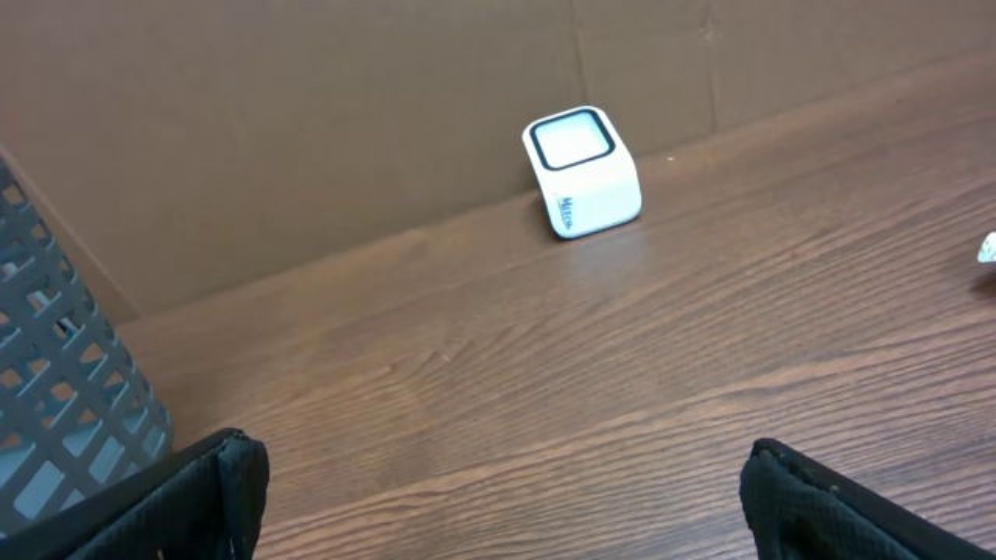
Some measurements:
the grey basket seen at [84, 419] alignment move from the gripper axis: left 23 centimeters, down 12 centimeters
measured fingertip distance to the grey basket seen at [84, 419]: 30 centimeters
